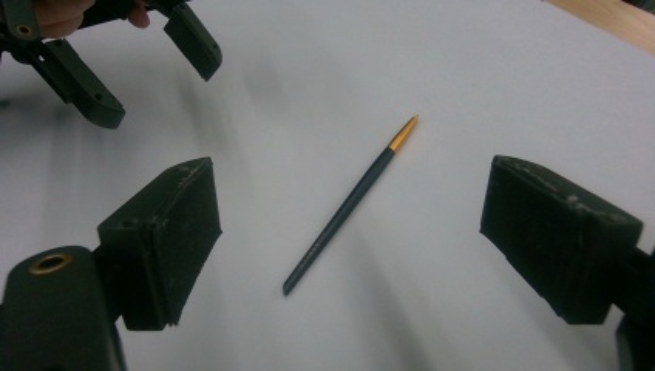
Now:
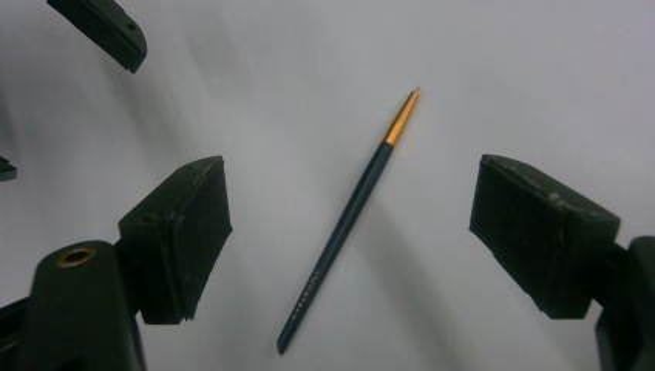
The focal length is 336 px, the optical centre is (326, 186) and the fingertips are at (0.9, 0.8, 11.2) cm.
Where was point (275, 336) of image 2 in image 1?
[281, 281]
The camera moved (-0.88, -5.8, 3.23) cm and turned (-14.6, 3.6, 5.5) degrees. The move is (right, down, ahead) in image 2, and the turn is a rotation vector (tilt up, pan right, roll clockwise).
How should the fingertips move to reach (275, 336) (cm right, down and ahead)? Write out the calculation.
Same point in image 1: (281, 281)
Lens distortion: small
With the camera's turn undone = (281, 281) rotated by (14.6, -3.6, -5.5) degrees = (266, 198)
Shift in y = 198 - 336 = -138 px
Pixels from centre = 198 - 186 = 12 px
Depth = (focal length · move down - pixels from centre · move ahead) / shift = (336 · (-5.8) - 12 · 3.23) / (-138) = (-1948.8 - 38.76) / (-138) = -1987.56 / (-138) = 14.4 cm
Right of the camera = (x - centre x) · depth / focal length = (275 - 326) · 14.4 / 336 = -2.2 cm
Down from the camera = (y - centre y) · depth / focal length = (336 - 186) · 14.4 / 336 = 6.4 cm
Offset = (right, down, depth) - fingertips = (-2.2, 6.4, 14.4) - (0.9, 0.8, 11.2) = (-3.1, 5.6, 3.2) cm
Would closing now pinch that exact spot? no
